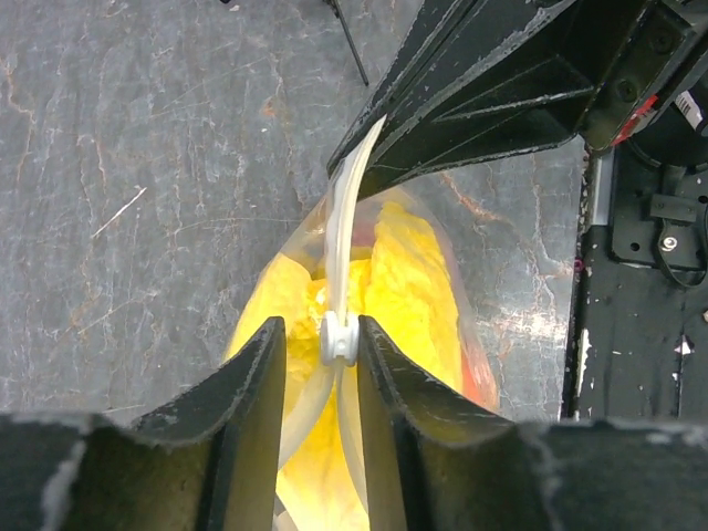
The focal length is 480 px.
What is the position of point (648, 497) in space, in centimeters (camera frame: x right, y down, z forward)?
(1.9, 1.5, 3.1)

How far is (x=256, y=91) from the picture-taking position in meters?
0.437

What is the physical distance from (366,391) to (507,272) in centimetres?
28.5

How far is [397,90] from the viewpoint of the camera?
13.5cm

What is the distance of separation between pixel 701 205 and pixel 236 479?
0.387m

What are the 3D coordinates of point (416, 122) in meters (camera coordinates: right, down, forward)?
(0.017, -0.040, 0.134)

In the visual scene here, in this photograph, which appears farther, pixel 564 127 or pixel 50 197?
pixel 50 197

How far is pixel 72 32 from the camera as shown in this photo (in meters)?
0.496

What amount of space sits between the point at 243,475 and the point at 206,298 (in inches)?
13.61

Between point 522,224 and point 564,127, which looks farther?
point 522,224

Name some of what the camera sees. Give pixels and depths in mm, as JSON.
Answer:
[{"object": "white zipper slider", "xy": [339, 337], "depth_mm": 131}]

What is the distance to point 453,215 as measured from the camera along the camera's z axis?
1.241 feet

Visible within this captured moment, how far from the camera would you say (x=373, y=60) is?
0.423 meters

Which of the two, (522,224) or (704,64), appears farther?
(522,224)

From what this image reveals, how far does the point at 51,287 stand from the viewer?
423 millimetres

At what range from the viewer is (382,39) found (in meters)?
0.428

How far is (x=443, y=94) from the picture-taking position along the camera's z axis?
0.419 feet

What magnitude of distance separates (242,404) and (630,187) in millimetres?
360
